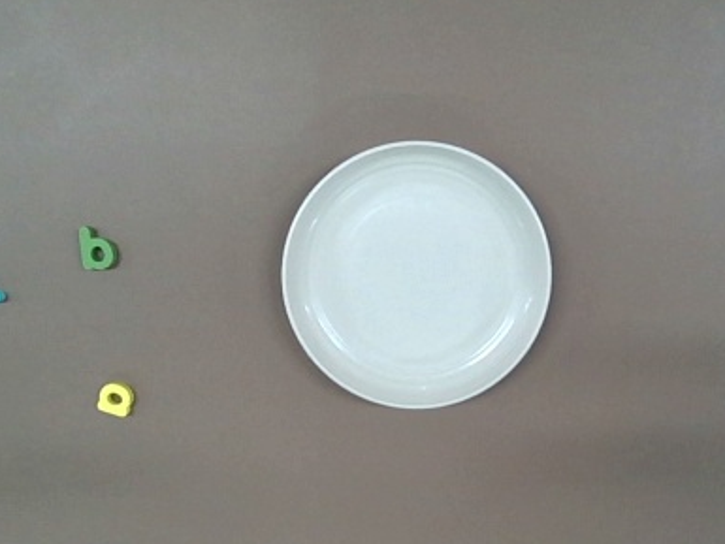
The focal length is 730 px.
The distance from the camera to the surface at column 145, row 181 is 22 inches.
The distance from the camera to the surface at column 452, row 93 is 21 inches.
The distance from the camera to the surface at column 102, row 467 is 24 inches.
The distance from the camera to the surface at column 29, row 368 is 23 inches.
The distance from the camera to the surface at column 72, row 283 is 23 inches.
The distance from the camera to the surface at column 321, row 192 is 21 inches.
